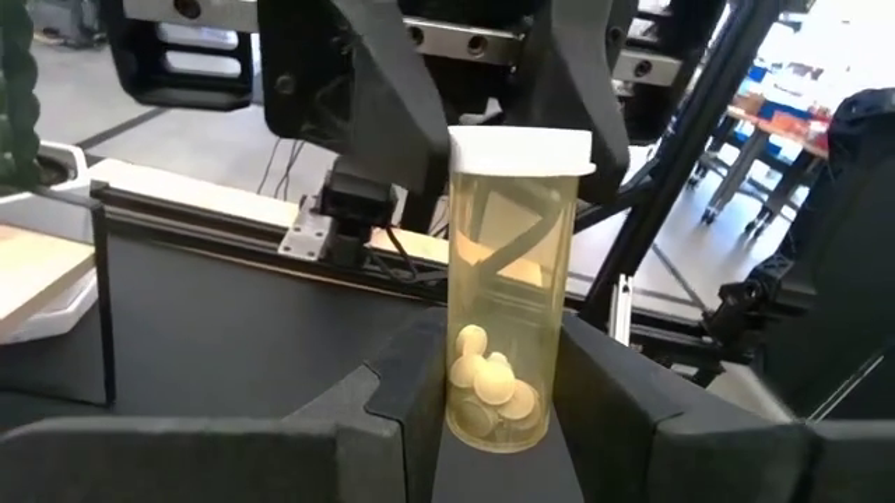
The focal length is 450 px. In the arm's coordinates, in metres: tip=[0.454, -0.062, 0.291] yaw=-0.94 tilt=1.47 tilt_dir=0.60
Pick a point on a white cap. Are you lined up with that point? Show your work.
White cap: at (495, 151)
Going straight down, the gripper lands at: (492, 334)
Error right in the image: about -0.016 m
Error up in the image: about -0.010 m (as if seen from straight overhead; perspective puts the point's pixel above the landing spot)
Image right, in the arm's axes = (cos(yaw), sin(yaw)) = (cos(-0.94), sin(-0.94)) = (0.590, -0.808)
Image up, in the arm's axes = (-sin(yaw), cos(yaw)) = (0.808, 0.590)
Move = error right * image right + error up * image up = -0.016 * (0.590, -0.808) + (-0.010) * (0.808, 0.590) = (-0.018, 0.007) m
Goal = tip + move = (0.454, -0.062) + (-0.018, 0.007) = (0.436, -0.055) m
Distance to move = sqrt((-0.018)^2 + 0.007^2) = 0.019 m
Lined up (within 0.02 m)? 0.019 < 0.02, so yes
